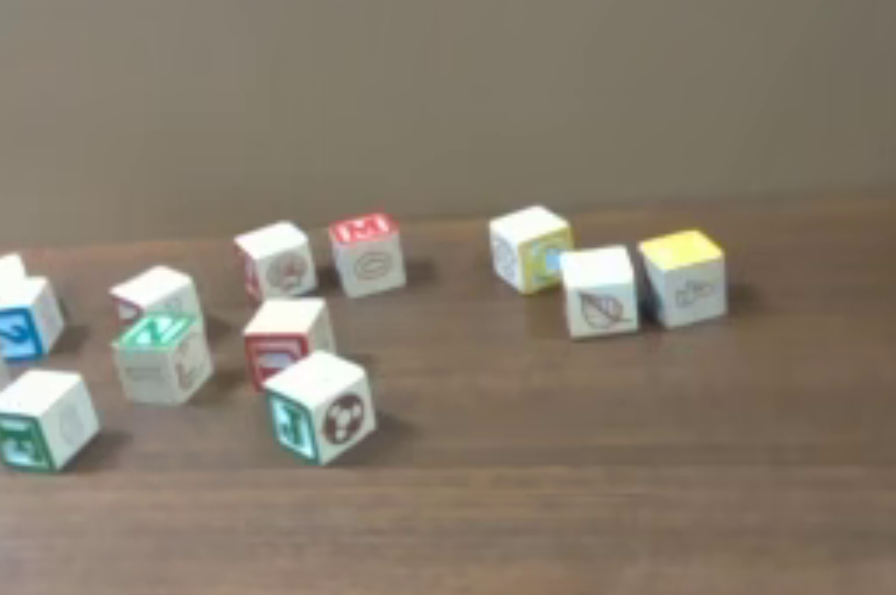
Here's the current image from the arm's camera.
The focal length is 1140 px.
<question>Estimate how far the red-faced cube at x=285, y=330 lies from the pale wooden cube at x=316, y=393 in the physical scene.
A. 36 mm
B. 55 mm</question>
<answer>B.</answer>
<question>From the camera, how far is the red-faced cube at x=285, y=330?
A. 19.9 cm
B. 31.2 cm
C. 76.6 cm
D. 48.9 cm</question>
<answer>D.</answer>
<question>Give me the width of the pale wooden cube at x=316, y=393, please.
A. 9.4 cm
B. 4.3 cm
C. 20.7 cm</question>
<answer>B.</answer>
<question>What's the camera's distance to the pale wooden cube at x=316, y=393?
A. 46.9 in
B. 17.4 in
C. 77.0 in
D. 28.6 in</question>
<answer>B.</answer>
